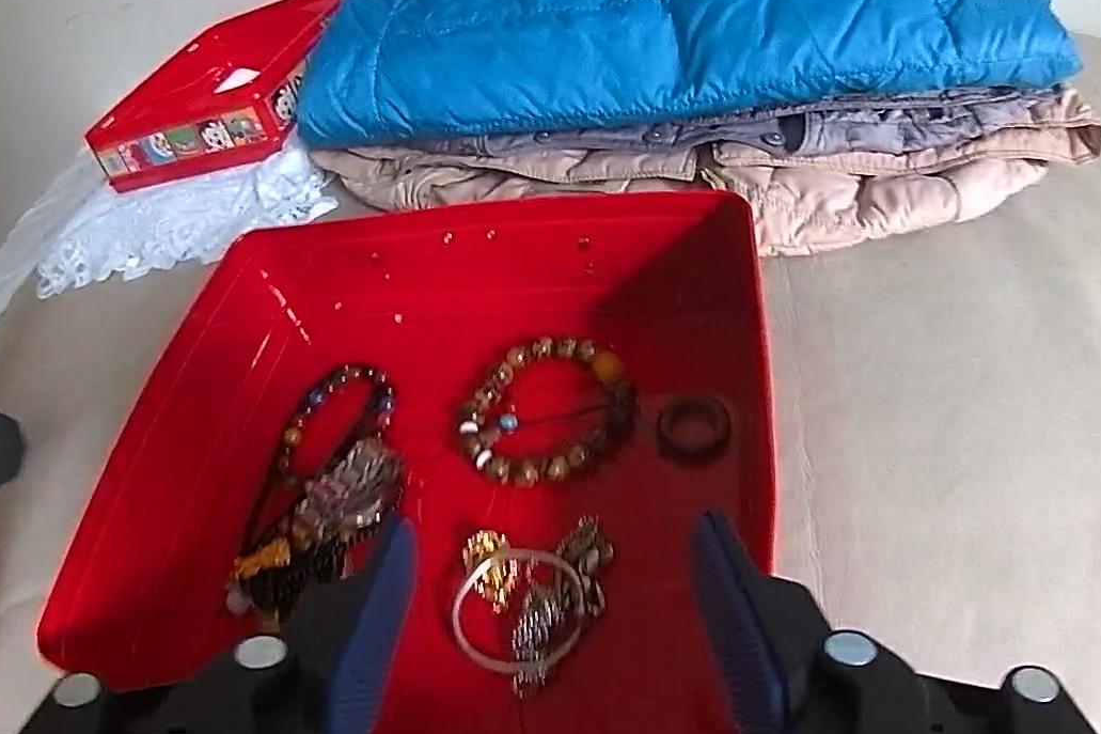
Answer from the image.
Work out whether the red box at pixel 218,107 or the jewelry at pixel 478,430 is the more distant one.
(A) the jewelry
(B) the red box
(B) the red box
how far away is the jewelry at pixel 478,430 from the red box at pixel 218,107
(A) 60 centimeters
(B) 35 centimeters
(B) 35 centimeters
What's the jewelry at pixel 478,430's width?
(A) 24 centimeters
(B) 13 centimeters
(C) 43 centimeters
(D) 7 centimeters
(D) 7 centimeters
